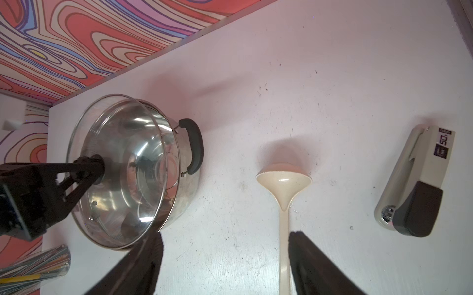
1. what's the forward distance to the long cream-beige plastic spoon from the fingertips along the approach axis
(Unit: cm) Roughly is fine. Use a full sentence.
To be level with the long cream-beige plastic spoon, the gripper must still advance 18cm.
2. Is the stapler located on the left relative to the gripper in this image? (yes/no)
No.
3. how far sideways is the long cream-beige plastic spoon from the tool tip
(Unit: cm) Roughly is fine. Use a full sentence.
The horizontal offset in the image from the tool tip to the long cream-beige plastic spoon is 10cm to the right.
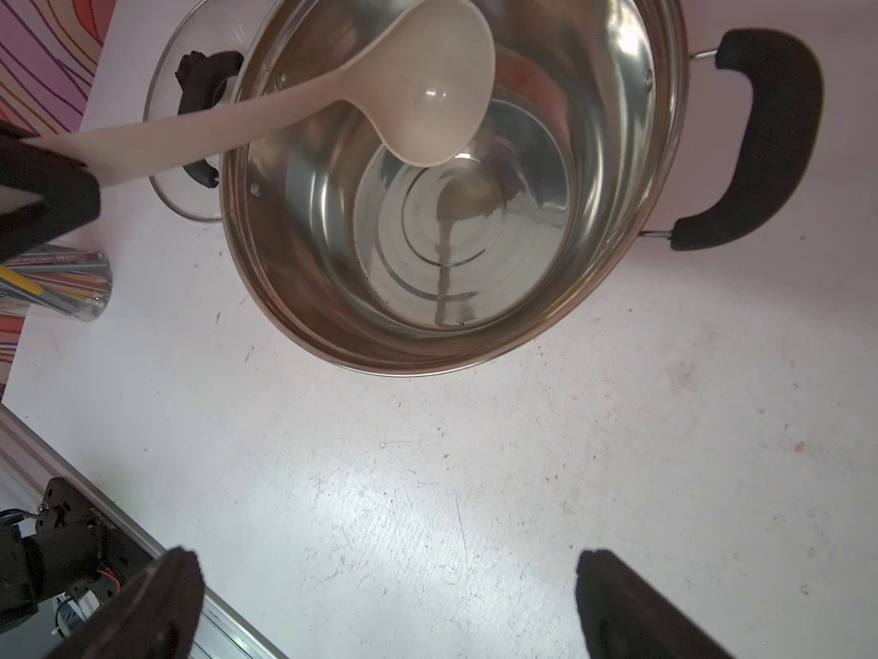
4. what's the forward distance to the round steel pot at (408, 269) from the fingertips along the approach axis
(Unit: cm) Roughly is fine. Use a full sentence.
To be level with the round steel pot, the gripper must still advance 27cm.
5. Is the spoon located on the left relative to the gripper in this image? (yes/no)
No.
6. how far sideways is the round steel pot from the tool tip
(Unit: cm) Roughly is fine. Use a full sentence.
The horizontal offset in the image from the tool tip to the round steel pot is 1cm to the right.
